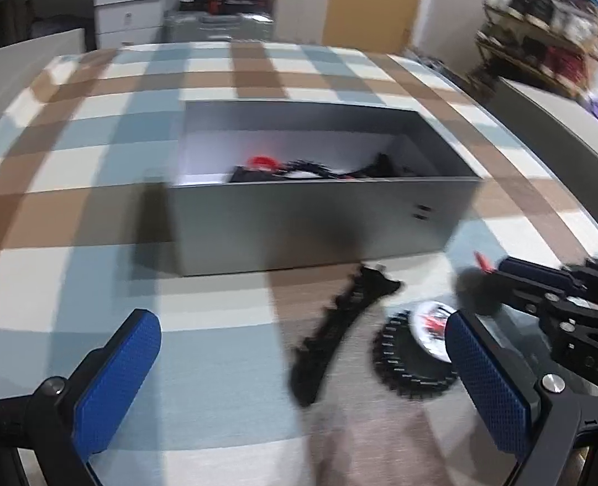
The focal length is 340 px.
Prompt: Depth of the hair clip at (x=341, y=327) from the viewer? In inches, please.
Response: 6.7 inches

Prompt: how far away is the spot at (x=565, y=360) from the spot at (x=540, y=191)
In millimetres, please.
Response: 288 millimetres

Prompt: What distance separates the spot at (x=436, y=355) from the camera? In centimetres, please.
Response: 15.6 centimetres

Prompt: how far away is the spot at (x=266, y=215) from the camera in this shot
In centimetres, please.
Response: 16.7 centimetres

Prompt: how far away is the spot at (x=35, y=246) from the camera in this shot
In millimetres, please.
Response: 180 millimetres

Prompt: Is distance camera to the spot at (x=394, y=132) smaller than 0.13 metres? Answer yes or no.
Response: No

